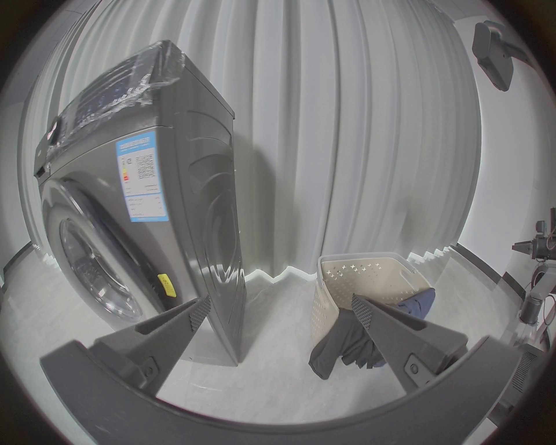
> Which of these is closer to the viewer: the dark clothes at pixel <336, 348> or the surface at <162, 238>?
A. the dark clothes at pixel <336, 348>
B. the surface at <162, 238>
B. the surface at <162, 238>
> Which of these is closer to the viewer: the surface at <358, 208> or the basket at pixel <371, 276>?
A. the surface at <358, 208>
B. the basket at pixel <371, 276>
B. the basket at pixel <371, 276>
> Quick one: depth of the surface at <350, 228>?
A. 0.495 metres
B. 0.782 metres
B. 0.782 metres
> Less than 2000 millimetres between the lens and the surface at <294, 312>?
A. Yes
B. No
A. Yes
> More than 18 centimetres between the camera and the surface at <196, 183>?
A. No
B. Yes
B. Yes
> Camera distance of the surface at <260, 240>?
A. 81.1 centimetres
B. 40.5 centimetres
A. 81.1 centimetres
